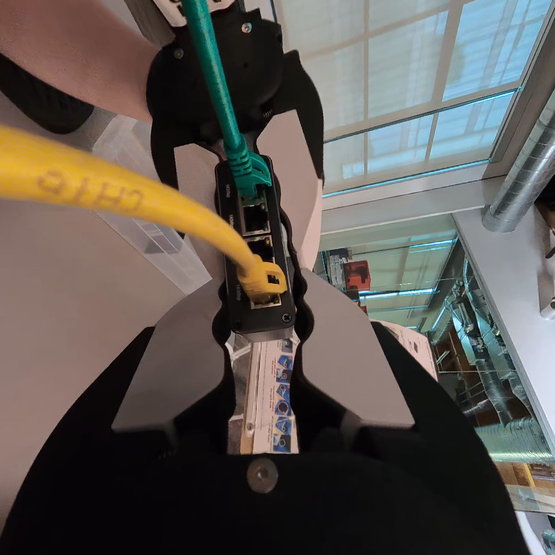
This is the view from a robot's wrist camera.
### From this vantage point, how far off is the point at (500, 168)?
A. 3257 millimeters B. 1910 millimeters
A.

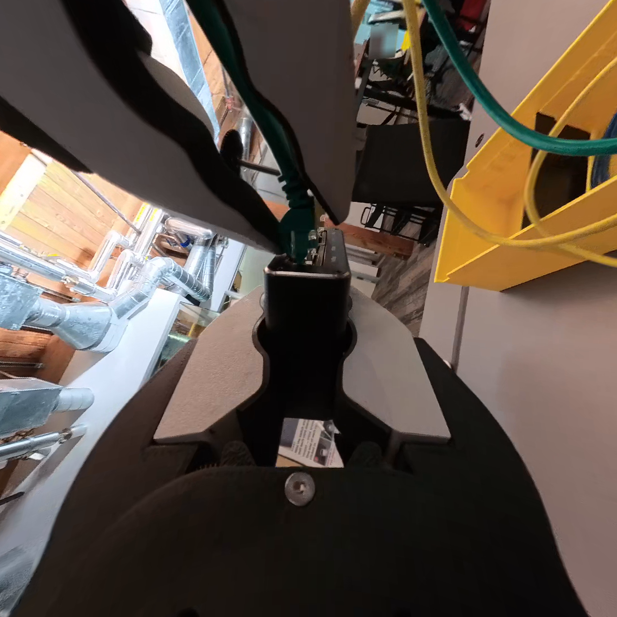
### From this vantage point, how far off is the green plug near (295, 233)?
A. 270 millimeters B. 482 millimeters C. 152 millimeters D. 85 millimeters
D.

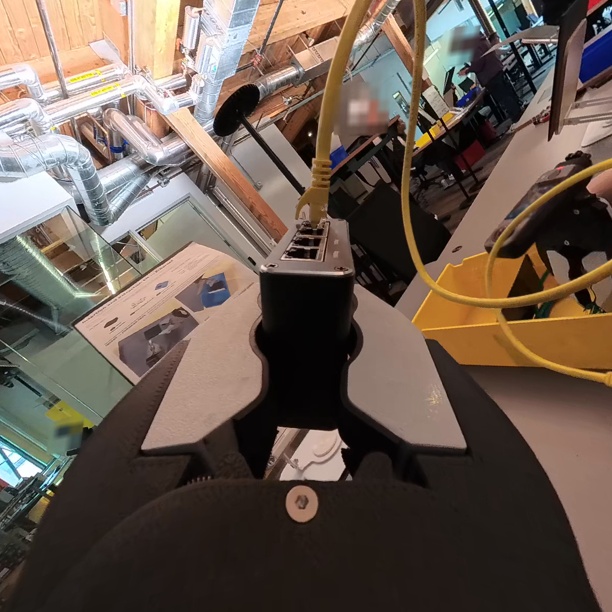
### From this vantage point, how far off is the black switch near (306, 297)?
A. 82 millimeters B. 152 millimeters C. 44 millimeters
A.

